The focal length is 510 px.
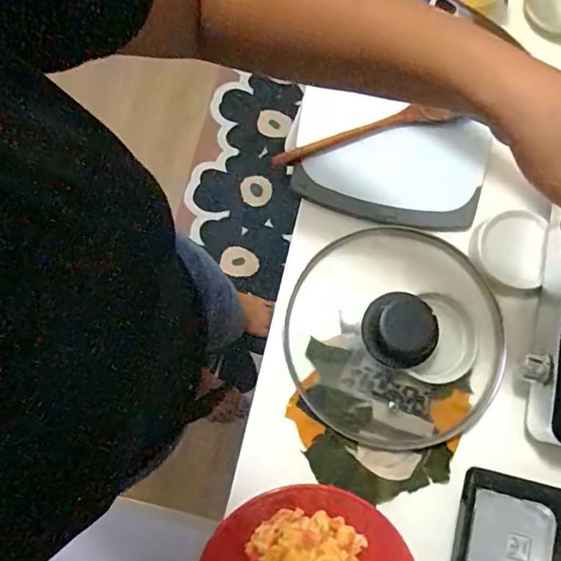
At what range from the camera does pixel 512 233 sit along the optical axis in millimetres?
479

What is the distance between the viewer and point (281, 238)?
140.3 centimetres

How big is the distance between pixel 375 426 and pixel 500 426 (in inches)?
4.72

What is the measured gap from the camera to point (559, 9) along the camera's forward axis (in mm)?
529

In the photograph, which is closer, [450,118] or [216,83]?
[450,118]

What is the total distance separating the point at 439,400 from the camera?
0.46 meters

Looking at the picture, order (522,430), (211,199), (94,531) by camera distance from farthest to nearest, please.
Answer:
(211,199) → (94,531) → (522,430)

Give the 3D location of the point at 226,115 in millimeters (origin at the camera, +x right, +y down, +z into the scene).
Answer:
(-158, -483, 1487)

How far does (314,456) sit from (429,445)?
0.10 meters

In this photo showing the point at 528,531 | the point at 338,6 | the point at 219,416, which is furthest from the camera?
the point at 219,416

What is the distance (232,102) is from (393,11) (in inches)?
50.68

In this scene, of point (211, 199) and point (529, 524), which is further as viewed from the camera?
point (211, 199)

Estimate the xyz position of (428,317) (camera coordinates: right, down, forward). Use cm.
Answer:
(12.4, 3.1, 42.7)

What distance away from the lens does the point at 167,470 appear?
1220 millimetres

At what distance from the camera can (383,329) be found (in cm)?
43.0

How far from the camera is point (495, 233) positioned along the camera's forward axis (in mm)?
480

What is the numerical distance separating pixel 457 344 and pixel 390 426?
98 mm

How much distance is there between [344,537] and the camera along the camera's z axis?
41.9cm

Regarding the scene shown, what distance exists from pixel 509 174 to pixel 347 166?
167 mm

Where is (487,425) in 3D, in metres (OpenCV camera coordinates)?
(0.192, 0.135, 0.472)

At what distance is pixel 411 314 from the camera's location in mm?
429

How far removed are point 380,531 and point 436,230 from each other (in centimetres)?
27.6

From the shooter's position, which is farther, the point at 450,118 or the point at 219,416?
the point at 219,416
